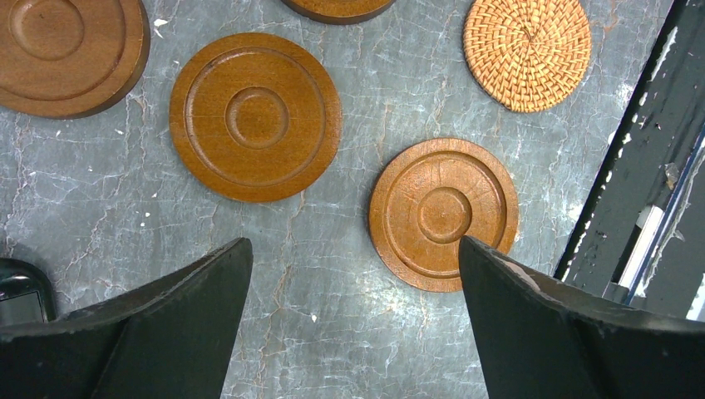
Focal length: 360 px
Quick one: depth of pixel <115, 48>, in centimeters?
roughly 22 cm
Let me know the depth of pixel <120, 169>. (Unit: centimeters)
roughly 23 cm
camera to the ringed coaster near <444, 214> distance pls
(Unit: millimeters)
roughly 259 mm
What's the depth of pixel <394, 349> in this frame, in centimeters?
roughly 27 cm
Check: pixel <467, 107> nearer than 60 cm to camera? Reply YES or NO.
YES
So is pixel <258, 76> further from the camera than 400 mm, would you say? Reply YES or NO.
NO
